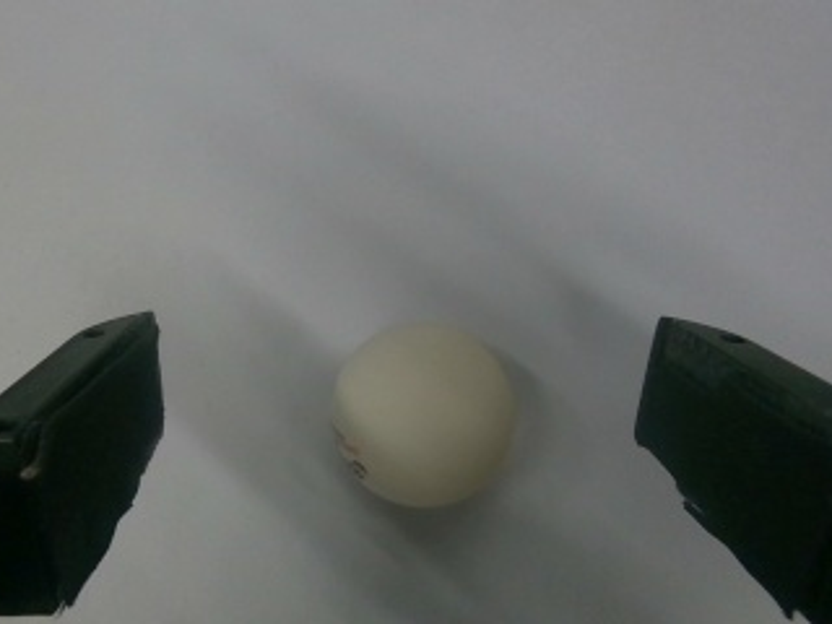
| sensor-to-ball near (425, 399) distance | 4 in |
